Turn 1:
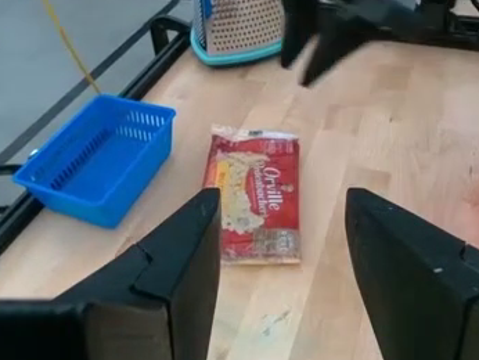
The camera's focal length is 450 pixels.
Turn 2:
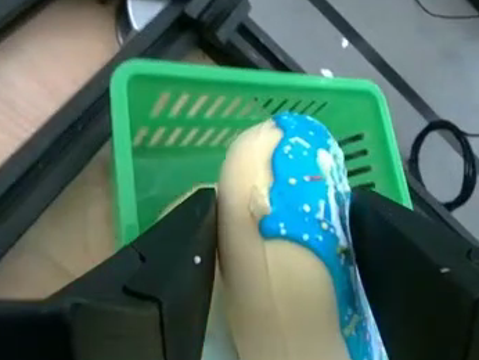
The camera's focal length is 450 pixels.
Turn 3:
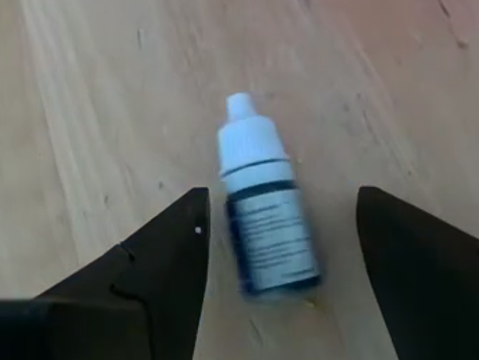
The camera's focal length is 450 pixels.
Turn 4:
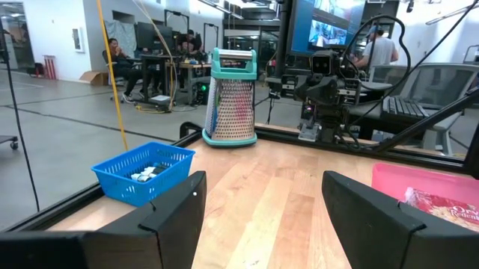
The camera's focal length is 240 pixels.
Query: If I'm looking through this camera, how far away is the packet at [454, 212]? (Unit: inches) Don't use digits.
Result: fourteen inches
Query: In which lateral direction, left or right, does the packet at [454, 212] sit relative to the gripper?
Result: right
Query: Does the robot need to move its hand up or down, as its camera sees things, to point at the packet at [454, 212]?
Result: down
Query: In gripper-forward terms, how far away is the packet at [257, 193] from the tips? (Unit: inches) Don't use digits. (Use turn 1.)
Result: twelve inches
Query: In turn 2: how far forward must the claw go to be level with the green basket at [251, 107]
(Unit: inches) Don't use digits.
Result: three inches
